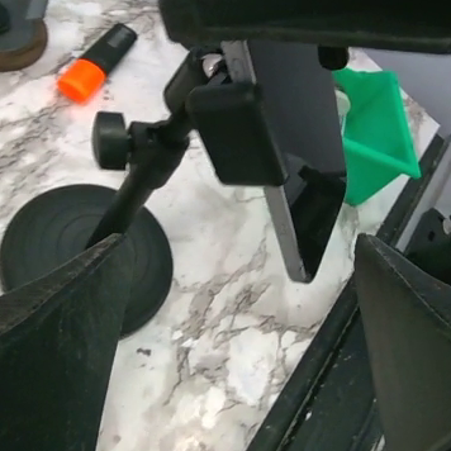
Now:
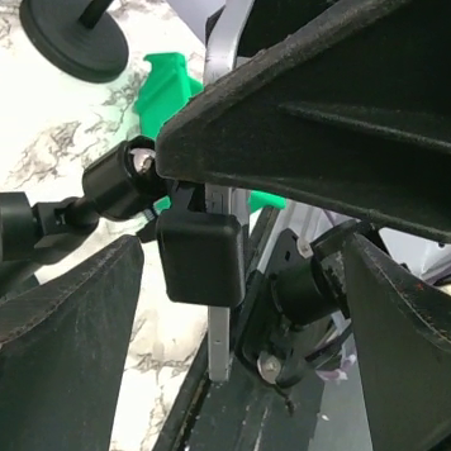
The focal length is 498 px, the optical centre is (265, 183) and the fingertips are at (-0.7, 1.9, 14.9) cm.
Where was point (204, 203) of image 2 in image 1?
[229, 74]
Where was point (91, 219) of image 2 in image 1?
[180, 136]
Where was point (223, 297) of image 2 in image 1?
[267, 172]
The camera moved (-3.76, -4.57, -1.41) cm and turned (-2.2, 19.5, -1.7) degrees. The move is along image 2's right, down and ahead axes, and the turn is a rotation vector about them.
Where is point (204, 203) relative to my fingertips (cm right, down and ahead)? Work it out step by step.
Same point in image 1: (229, 74)
Lens distortion: small
With the camera's turn undone = (229, 74) rotated by (2.2, -19.5, 1.7) degrees = (50, 39)
Parallax in y = 39 − 203 = -164 px
Pixels from centre = 39 − 183 = -144 px
Depth = (focal length × move down − pixels from centre × move ahead) / parallax = (498 × (-4.57) − (-144) × (-1.41)) / (-164) = (-2275.86 − 203.04) / (-164) = -2478.9 / (-164) = 15.1 cm
Right of the camera = (x − centre x) × depth / focal length = (204 − 265) × 15.1 / 498 = -1.8 cm
Down from the camera = (y − centre y) × depth / focal length = (203 − 183) × 15.1 / 498 = 0.6 cm
From the fingertips = (right, down, depth) − fingertips = (-1.8, 0.6, 15.1) − (-0.7, 1.9, 14.9) = (-1.1, -1.3, 0.2) cm
Is that point where the fingertips would close? maybe
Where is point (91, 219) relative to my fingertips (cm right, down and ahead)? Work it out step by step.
Same point in image 1: (180, 136)
Lens distortion: small
With the camera's turn undone = (180, 136) rotated by (2.2, -19.5, 1.7) degrees = (-12, 103)
Parallax in y = 103 − 219 = -116 px
Pixels from centre = 103 − 183 = -80 px
Depth = (focal length × move down − pixels from centre × move ahead) / parallax = (498 × (-4.57) − (-80) × (-1.41)) / (-116) = (-2275.86 − 112.8) / (-116) = -2388.66 / (-116) = 20.6 cm
Right of the camera = (x − centre x) × depth / focal length = (91 − 265) × 20.6 / 498 = -7.2 cm
Down from the camera = (y − centre y) × depth / focal length = (219 − 183) × 20.6 / 498 = 1.5 cm
From the fingertips = (right, down, depth) − fingertips = (-7.2, 1.5, 20.6) − (-0.7, 1.9, 14.9) = (-6.5, -0.4, 5.7) cm
Is that point where the fingertips would close? no
